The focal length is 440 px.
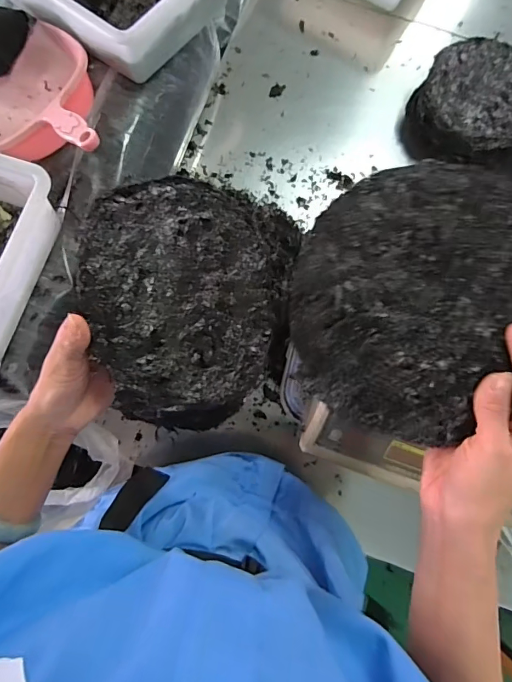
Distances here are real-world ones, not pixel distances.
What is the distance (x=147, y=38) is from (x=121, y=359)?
0.49m

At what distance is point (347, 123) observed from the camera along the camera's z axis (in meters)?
0.82

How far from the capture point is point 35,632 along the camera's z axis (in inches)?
9.81

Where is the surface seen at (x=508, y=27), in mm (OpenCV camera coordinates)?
(508, -633, 852)

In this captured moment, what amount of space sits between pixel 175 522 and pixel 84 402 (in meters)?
0.15

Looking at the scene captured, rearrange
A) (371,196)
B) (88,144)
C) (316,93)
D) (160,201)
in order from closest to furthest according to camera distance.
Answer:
(371,196) < (160,201) < (88,144) < (316,93)

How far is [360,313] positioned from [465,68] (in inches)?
26.91

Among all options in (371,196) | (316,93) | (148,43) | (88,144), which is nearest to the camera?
(371,196)

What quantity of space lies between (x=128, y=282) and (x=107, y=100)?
0.45 meters

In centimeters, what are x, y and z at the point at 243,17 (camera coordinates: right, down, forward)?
(-2.5, -66.0, 83.3)

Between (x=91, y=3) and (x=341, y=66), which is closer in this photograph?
(x=91, y=3)

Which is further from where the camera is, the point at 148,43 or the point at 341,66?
the point at 341,66

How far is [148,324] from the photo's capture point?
1.172 ft

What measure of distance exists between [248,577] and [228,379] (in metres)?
0.15

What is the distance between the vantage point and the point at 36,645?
23.9 cm

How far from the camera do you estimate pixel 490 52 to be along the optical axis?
29.74 inches

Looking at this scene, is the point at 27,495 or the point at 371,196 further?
the point at 27,495

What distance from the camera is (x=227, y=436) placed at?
765 mm

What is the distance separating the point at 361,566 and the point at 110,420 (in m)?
0.44

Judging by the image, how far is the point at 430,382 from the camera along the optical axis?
0.35 metres

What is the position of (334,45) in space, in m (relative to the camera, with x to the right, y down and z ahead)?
(0.157, -0.597, 0.839)

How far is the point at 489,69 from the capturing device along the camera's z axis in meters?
0.76

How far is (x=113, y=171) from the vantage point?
64.6 centimetres
